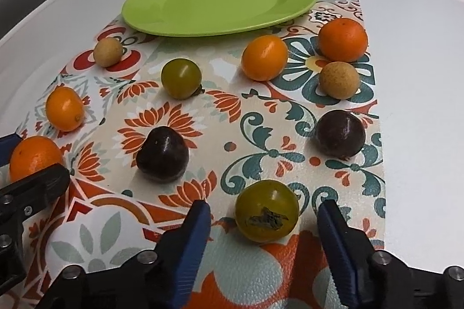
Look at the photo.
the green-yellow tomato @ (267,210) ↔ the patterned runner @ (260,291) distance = 4.0 cm.
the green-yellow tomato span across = 2.9 cm.
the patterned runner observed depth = 10.8 cm.
